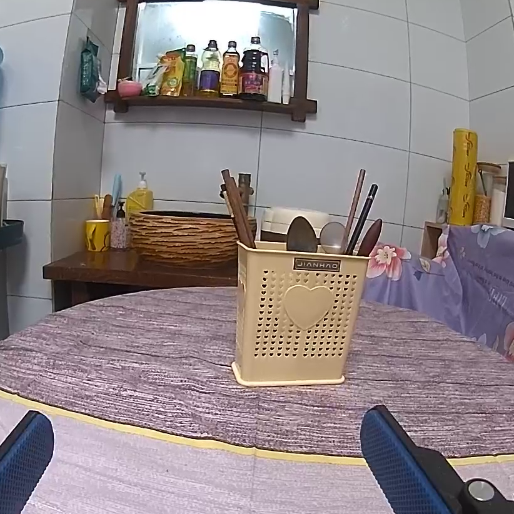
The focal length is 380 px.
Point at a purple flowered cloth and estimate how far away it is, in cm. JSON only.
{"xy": [506, 290], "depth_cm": 79.8}
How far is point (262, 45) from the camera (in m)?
1.165
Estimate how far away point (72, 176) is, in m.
1.130
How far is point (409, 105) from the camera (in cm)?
121.0
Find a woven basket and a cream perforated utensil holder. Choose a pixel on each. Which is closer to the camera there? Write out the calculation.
Woven basket: at (172, 236), depth ≈ 99.5 cm
Cream perforated utensil holder: at (297, 301), depth ≈ 39.7 cm
Compare the depths: 39.7 < 99.5
Closer to the camera: cream perforated utensil holder
